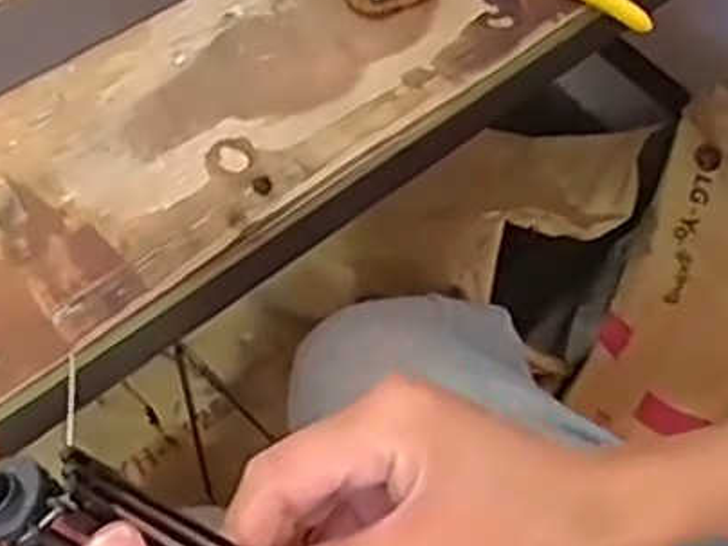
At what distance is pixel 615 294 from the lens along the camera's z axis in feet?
3.424

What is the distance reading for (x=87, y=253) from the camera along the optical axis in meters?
0.491

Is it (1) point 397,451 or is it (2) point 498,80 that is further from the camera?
(2) point 498,80

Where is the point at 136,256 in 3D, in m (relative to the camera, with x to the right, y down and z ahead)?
(-0.108, -0.009, 0.489)

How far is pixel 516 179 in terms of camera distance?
1.073 metres

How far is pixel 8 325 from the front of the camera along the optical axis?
477 millimetres

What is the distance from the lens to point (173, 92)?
532mm

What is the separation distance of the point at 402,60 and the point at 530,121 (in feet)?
2.643

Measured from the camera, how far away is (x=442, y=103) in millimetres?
523

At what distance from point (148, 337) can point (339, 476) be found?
7.96 inches

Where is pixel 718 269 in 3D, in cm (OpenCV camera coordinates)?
(36.4, -0.4, 102.9)

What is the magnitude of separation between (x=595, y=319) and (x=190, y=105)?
0.634 metres

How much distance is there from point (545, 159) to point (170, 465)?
1.781 ft

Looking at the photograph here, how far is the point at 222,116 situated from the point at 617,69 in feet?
2.437

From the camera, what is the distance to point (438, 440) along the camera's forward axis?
31.4cm

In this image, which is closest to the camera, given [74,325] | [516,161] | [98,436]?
[74,325]

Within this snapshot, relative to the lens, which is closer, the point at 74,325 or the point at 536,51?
the point at 74,325

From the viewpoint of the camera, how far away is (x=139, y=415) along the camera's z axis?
3.936 ft

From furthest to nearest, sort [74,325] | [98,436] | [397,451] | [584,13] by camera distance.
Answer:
1. [98,436]
2. [584,13]
3. [74,325]
4. [397,451]

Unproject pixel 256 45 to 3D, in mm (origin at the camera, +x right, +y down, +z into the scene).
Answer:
(-58, -123, 542)

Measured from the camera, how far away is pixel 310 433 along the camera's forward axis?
0.310 m

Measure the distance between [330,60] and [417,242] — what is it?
15.83 inches

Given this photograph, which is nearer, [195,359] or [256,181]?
[256,181]
